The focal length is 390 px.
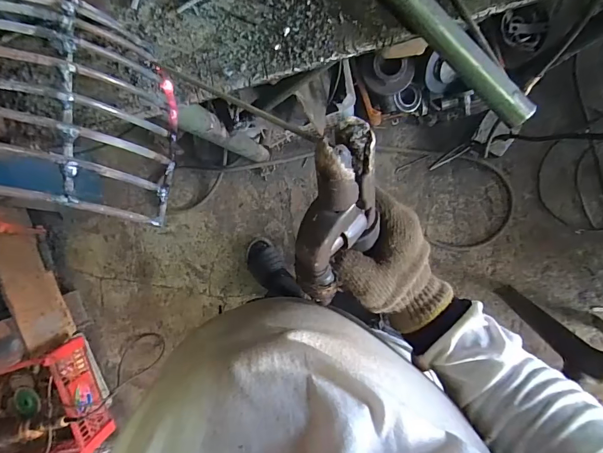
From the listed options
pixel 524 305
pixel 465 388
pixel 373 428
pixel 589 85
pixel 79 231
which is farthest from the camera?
pixel 79 231

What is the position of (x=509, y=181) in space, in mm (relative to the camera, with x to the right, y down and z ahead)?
(607, -131, 1134)

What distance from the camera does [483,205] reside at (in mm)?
1161

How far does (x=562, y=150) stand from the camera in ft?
3.566

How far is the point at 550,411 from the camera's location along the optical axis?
0.299 meters

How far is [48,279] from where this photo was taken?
48.06 inches

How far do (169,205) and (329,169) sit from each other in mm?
1160

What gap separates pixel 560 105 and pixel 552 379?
97.6 centimetres

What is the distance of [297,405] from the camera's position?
9.73 inches

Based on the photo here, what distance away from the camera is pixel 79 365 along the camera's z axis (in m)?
1.173

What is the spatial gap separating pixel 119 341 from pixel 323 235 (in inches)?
52.60

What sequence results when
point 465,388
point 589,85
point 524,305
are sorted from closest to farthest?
point 465,388 → point 524,305 → point 589,85

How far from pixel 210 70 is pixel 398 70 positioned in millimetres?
767

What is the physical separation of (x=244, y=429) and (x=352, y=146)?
0.601 feet

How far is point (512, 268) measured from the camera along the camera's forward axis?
1175 mm

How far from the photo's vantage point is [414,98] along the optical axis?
1076 millimetres

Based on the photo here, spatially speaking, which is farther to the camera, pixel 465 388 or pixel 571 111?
pixel 571 111

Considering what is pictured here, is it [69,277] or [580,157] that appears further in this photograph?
[69,277]

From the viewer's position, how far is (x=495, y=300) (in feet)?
3.908

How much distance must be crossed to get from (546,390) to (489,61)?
0.866ft

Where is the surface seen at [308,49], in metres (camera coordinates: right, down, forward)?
(0.006, -0.147, 0.322)

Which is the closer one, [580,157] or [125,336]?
[580,157]

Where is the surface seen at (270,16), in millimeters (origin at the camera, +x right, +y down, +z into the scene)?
(-26, -176, 326)
